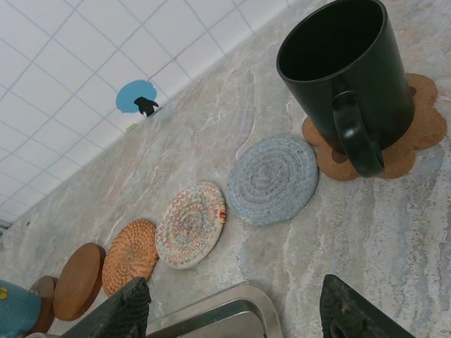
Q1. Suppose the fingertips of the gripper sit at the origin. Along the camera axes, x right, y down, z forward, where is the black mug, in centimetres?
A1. 9.2, -15.1, 14.2

